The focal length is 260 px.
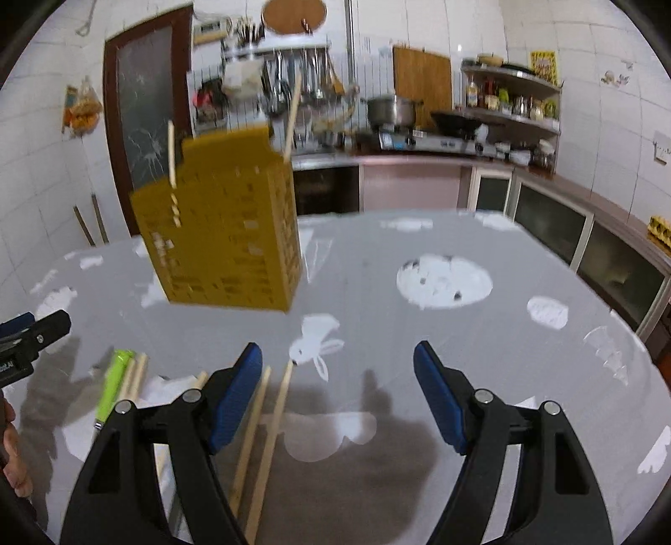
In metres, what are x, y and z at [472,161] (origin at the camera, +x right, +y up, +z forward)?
(0.646, 0.541, 1.022)

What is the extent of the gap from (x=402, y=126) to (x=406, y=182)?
0.952 ft

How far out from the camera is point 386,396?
0.16 metres

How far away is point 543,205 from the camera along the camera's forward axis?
96.8 cm

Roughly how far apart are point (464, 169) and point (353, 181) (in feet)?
1.91

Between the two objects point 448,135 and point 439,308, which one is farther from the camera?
point 448,135

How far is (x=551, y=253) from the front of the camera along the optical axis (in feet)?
1.00

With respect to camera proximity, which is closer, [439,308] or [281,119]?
[439,308]

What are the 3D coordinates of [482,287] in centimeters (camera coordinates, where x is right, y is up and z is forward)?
(15.8, -1.3, 24.8)

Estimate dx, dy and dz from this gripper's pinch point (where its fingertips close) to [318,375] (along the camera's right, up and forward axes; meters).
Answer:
(-0.014, -0.036, 0.047)

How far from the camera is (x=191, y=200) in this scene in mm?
181

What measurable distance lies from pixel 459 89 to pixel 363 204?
1.24 metres

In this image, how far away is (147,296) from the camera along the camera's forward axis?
0.25 meters

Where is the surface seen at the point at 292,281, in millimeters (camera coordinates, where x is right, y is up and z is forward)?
(-43, -6, 251)

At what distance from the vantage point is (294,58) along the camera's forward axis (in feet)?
3.31

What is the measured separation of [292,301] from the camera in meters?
0.24

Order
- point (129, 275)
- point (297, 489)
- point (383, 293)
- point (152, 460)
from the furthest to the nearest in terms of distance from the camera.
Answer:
point (129, 275)
point (383, 293)
point (297, 489)
point (152, 460)

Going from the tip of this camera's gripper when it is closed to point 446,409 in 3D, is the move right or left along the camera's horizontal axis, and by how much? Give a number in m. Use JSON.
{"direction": "right", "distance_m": 0.036}

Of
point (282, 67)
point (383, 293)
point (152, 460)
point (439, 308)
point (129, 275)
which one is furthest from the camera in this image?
point (282, 67)

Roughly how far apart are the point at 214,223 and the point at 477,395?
20.8cm

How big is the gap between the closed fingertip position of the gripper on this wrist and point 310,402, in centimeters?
6.0

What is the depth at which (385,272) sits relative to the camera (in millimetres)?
277

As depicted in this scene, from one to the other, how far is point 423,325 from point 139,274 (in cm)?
36.9

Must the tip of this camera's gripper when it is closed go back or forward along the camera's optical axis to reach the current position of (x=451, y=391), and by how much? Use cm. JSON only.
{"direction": "back", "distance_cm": 5.4}

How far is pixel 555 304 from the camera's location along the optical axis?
8.39 inches

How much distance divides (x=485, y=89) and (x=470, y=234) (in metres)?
1.65

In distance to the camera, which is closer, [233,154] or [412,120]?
[233,154]
